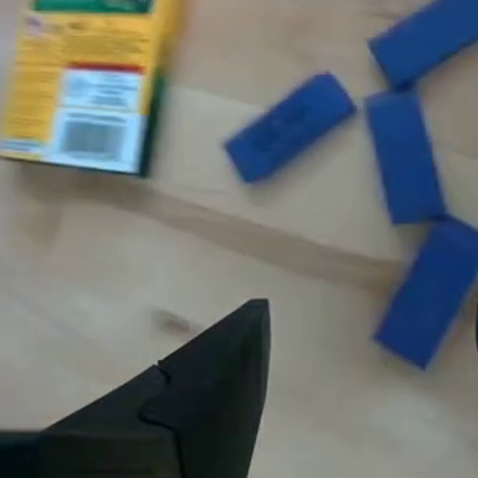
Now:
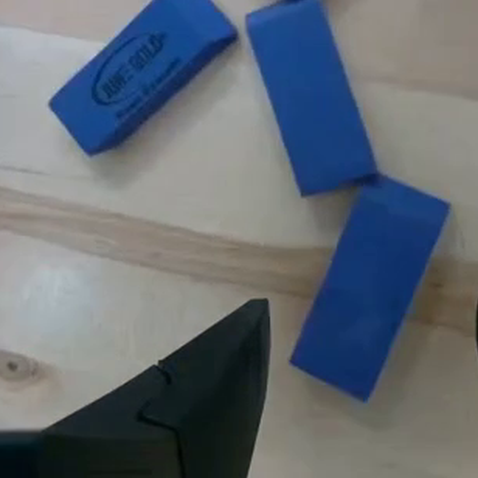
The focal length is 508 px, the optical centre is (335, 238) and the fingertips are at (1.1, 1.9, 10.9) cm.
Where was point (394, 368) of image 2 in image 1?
[448, 350]
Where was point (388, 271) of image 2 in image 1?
[448, 282]
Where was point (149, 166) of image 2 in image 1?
[286, 194]
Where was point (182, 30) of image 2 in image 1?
[319, 105]
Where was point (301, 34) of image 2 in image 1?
[400, 115]
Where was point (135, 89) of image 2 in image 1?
[284, 141]
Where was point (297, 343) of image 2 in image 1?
[380, 325]
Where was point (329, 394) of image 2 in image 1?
[398, 364]
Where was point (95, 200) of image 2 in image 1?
[245, 215]
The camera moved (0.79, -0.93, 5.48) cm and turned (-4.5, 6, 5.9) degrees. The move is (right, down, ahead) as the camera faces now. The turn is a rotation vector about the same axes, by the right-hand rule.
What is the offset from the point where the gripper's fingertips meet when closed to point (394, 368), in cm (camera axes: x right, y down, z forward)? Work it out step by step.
Same point in image 1: (448, 350)
Lens distortion: small
With the camera's turn undone = (448, 350) rotated by (4.5, -6, -5.9) degrees = (401, 298)
Disparity in y = 298 - 368 = -70 px
Pixels from centre = 298 - 238 = 60 px
Depth = (focal length · move down - pixels from centre · move ahead) / disparity = (508 · (-0.93) - 60 · 5.48) / (-70) = (-472.44 - 328.8) / (-70) = -801.24 / (-70) = 11.4 cm
Right of the camera = (x - centre x) · depth / focal length = (394 - 335) · 11.4 / 508 = 1.3 cm
Down from the camera = (y - centre y) · depth / focal length = (368 - 238) · 11.4 / 508 = 2.9 cm
Offset = (right, down, depth) - fingertips = (1.3, 2.9, 11.4) - (1.1, 1.9, 10.9) = (0.2, 1.0, 0.5) cm
Between the fingers? maybe
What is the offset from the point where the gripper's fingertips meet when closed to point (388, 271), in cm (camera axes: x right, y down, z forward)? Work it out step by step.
Same point in image 1: (448, 282)
Lens distortion: small
With the camera's turn undone = (448, 282) rotated by (4.5, -6, -5.9) degrees = (395, 233)
Disparity in y = 233 - 271 = -38 px
Pixels from centre = 233 - 238 = -5 px
Depth = (focal length · move down - pixels from centre · move ahead) / disparity = (508 · (-0.93) - (-5) · 5.48) / (-38) = (-472.44 - (-27.4)) / (-38) = -445.04 / (-38) = 11.7 cm
Right of the camera = (x - centre x) · depth / focal length = (388 - 335) · 11.7 / 508 = 1.2 cm
Down from the camera = (y - centre y) · depth / focal length = (271 - 238) · 11.7 / 508 = 0.8 cm
Offset = (right, down, depth) - fingertips = (1.2, 0.8, 11.7) - (1.1, 1.9, 10.9) = (0.1, -1.1, 0.8) cm
Between the fingers? maybe
